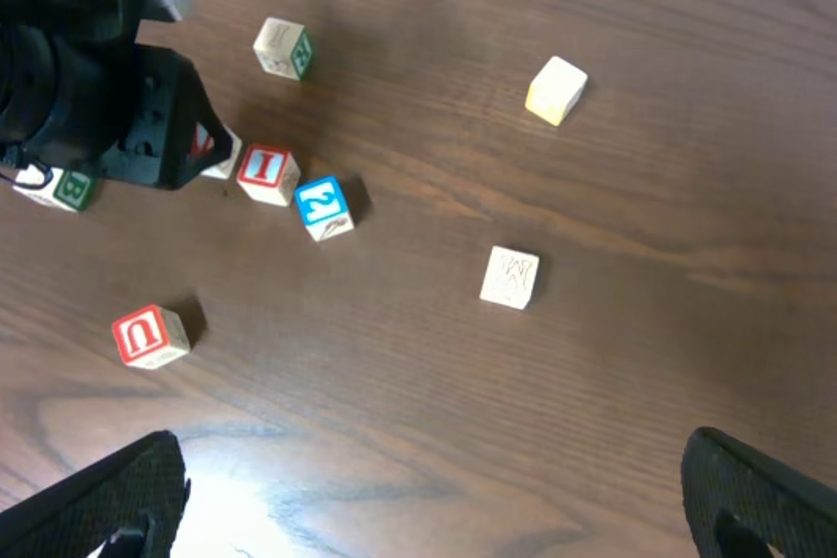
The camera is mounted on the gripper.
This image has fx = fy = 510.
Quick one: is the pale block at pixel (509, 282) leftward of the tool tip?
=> no
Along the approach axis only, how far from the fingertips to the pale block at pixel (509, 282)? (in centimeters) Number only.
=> 22.3
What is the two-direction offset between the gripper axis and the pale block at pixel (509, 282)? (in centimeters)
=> 5.2 to the right, 6.4 down
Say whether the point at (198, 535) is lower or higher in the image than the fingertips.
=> lower
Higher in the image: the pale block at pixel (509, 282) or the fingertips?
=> the pale block at pixel (509, 282)
